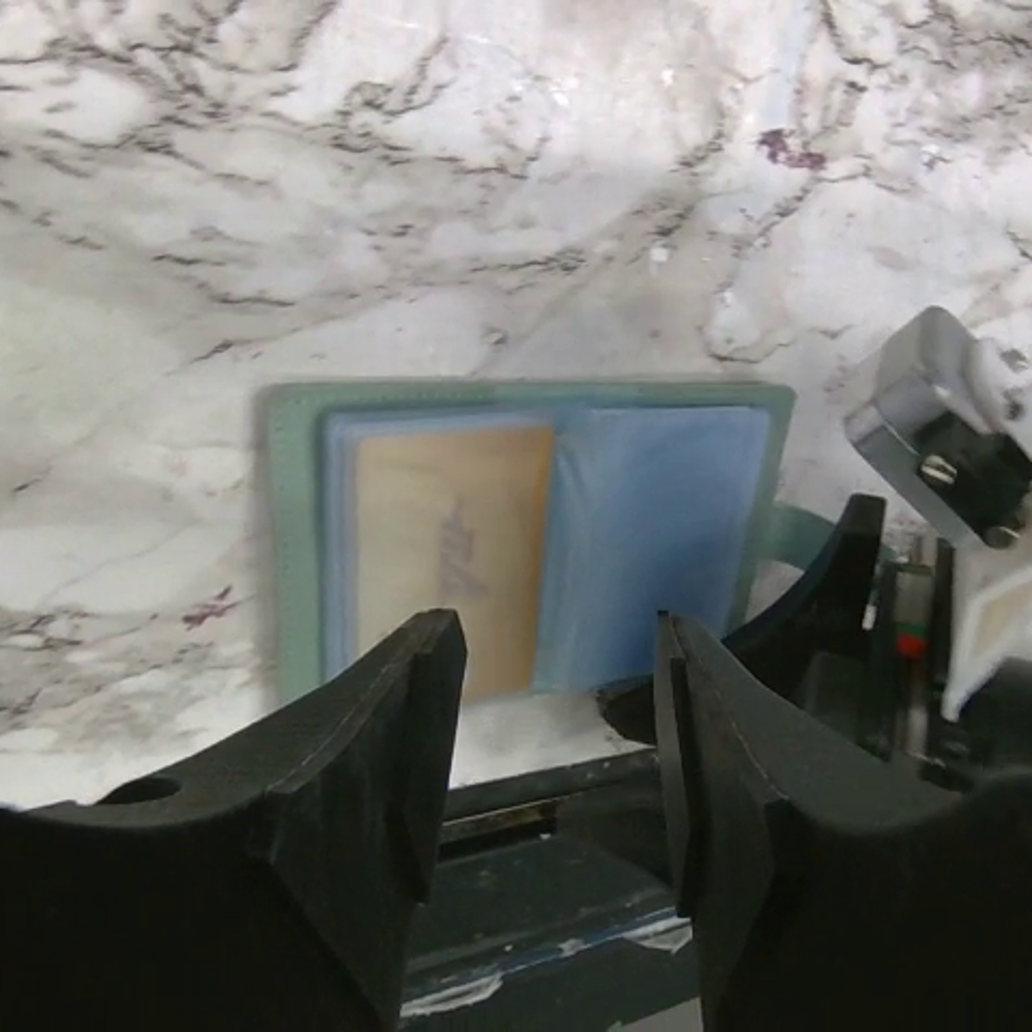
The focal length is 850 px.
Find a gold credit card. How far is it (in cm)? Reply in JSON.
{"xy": [450, 506], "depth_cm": 23.5}
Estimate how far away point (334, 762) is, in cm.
8.2
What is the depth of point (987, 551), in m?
0.170
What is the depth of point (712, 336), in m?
0.254
